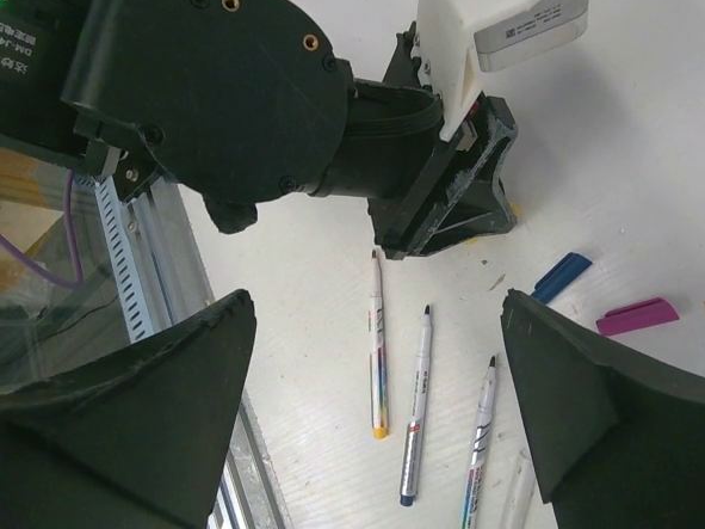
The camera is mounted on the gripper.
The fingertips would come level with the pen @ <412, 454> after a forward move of 10 millimetres.
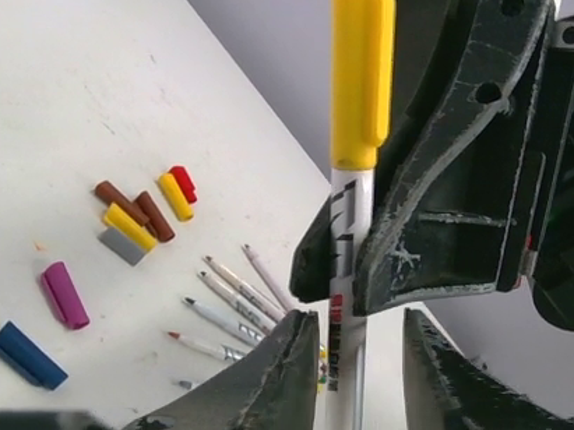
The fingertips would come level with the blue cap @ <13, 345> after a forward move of 58 millimetres.
